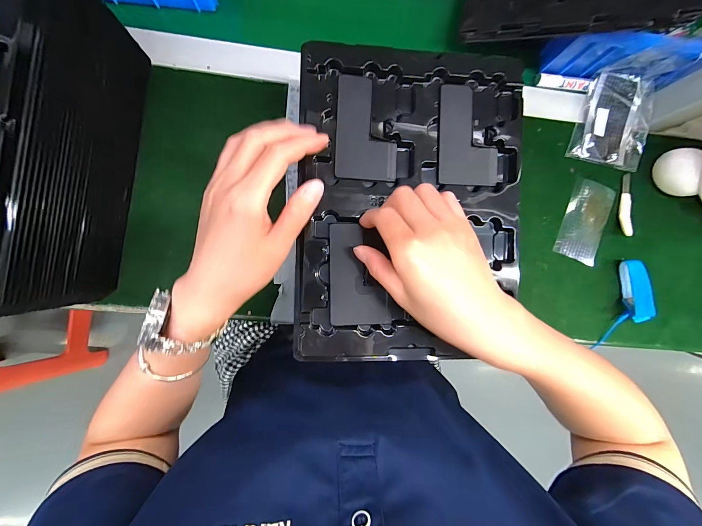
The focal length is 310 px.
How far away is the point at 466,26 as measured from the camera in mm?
377

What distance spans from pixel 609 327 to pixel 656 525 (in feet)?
0.84

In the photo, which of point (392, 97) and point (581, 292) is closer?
point (392, 97)

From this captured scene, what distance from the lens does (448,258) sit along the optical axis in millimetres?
221

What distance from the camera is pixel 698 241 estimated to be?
0.41 meters

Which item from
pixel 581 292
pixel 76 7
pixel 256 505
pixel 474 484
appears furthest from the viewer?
pixel 581 292

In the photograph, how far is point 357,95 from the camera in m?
0.29

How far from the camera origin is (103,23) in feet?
0.95

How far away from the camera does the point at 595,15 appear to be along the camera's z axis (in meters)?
0.32

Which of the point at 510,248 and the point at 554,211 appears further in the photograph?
the point at 554,211

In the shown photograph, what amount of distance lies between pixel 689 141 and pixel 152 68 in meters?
0.66

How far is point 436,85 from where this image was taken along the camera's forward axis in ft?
0.98

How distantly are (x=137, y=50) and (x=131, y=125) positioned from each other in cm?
8.2

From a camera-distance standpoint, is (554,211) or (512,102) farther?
(554,211)

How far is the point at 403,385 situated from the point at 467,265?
0.540 ft

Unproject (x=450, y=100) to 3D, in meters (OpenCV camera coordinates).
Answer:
(0.095, -0.157, 0.294)

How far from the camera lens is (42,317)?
3.355ft

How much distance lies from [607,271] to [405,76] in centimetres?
37.7

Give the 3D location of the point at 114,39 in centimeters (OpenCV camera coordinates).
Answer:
(-23.6, -22.3, 30.5)

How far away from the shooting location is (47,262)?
27.1 centimetres

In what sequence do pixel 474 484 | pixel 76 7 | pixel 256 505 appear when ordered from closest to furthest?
pixel 256 505
pixel 474 484
pixel 76 7

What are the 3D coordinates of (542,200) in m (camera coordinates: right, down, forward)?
(0.257, -0.085, 0.411)

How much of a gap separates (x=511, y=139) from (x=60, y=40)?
0.40 meters
